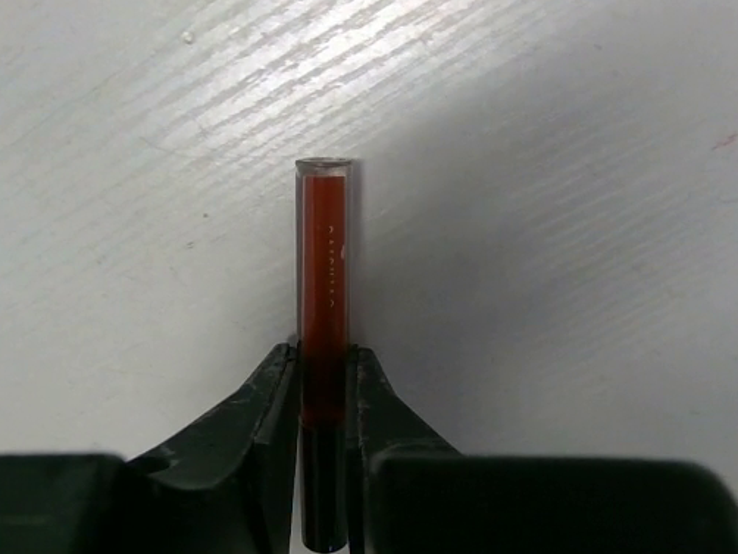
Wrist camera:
1. camera to the point at (628,520) distance pls
I need it in centimetres. A rough figure will do. Reply in plain English.
Seen from the camera, the point at (628,520) lies at a depth of 3 cm.
2. camera to the point at (596,25) distance pls
I need it in centimetres. A rough figure will do. Reply in plain English.
Seen from the camera, the point at (596,25) lies at a depth of 13 cm.
3. camera to the point at (503,406) distance pls
I need it in centimetres. A rough figure will do. Reply in plain English.
Seen from the camera, the point at (503,406) lies at a depth of 15 cm.
4. camera to the point at (703,457) distance pls
I need it in centimetres. A rough figure will do. Reply in plain English.
Seen from the camera, the point at (703,457) lies at a depth of 15 cm.
